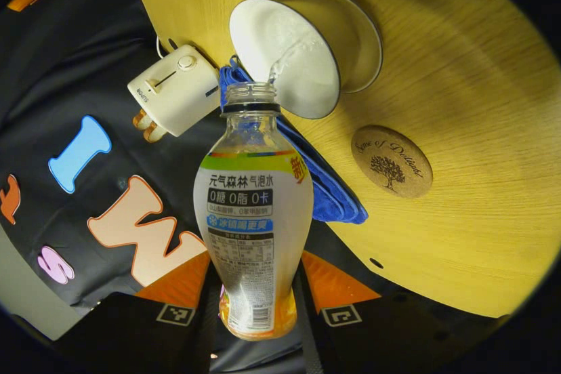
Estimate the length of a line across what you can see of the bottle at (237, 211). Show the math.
Physical size: about 5.0 cm
Opposite edges: (195, 211), (312, 211)
Size in the image = 312 - 195 = 117 px
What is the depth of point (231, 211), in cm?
7.9
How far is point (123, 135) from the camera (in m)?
0.62
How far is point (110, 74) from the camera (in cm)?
53.3
